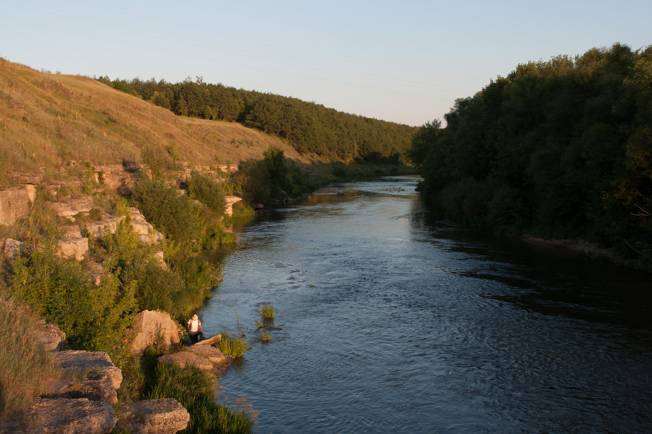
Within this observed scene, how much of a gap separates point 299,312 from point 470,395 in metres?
6.95

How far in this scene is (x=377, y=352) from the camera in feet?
43.8

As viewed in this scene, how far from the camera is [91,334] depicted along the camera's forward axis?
398 inches

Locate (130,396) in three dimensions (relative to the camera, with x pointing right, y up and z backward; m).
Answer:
(-3.57, -3.28, -8.88)

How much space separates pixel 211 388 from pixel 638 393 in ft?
31.2

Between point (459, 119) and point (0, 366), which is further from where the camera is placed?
point (459, 119)

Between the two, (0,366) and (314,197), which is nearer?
(0,366)

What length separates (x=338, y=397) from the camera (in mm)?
10852

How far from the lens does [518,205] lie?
31.2m

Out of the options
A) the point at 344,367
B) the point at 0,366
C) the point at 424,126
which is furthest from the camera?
the point at 424,126

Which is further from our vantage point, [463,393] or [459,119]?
[459,119]

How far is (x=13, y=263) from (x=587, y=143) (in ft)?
76.7

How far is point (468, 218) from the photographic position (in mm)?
36031

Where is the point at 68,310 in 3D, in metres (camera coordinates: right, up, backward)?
(-5.33, -1.93, -10.06)

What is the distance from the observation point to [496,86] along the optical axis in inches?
1526

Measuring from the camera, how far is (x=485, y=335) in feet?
47.7

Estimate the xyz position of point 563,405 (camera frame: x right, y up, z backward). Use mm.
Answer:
(5113, -4061, -10445)

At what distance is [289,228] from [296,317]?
17831mm

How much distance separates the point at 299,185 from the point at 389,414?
179ft

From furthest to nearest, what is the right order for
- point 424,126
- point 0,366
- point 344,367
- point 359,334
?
point 424,126
point 359,334
point 344,367
point 0,366

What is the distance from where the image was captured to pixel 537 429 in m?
9.55

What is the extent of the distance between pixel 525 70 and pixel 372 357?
1210 inches

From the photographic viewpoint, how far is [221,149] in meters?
52.2
